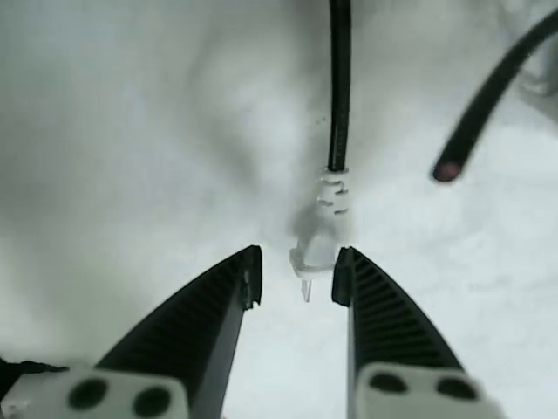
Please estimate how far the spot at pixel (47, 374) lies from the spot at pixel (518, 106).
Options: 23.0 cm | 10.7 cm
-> 23.0 cm
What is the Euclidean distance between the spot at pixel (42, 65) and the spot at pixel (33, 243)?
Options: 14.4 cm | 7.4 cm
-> 7.4 cm
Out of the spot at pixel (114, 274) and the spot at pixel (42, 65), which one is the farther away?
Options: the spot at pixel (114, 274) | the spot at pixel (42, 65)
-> the spot at pixel (114, 274)
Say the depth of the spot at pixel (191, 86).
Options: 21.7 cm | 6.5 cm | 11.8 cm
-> 11.8 cm
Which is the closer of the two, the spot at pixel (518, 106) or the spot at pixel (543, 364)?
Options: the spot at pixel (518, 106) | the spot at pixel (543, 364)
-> the spot at pixel (518, 106)
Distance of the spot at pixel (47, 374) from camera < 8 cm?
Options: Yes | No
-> No
